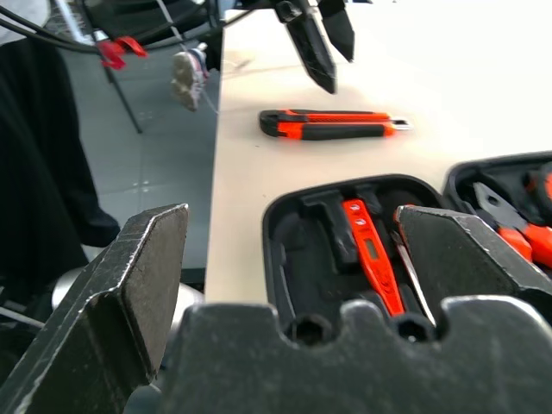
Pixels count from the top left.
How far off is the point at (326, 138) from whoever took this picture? approx. 0.326 m
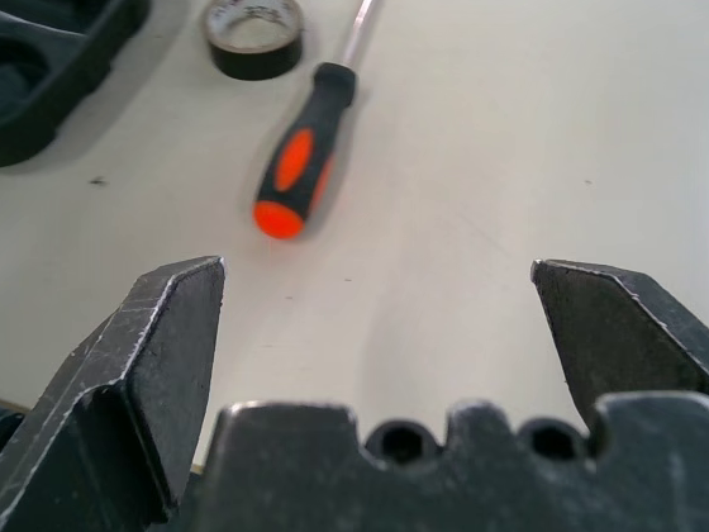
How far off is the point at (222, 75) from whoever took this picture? approx. 0.259 m
